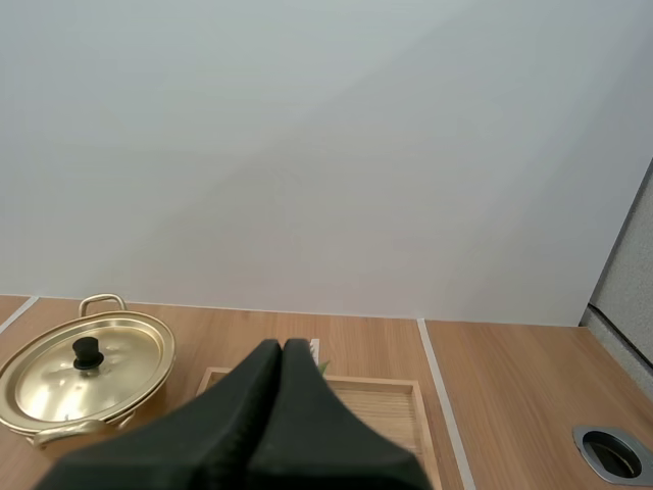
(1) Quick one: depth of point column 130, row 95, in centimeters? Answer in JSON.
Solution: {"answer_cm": 47.2}
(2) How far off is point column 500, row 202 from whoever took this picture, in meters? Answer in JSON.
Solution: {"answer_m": 0.535}
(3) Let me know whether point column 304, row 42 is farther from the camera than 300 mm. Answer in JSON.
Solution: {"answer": true}
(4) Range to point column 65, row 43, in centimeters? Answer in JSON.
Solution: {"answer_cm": 44.4}
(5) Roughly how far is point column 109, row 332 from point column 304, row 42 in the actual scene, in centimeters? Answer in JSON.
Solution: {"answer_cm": 40.5}
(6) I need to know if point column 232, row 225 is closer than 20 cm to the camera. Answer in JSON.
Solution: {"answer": false}
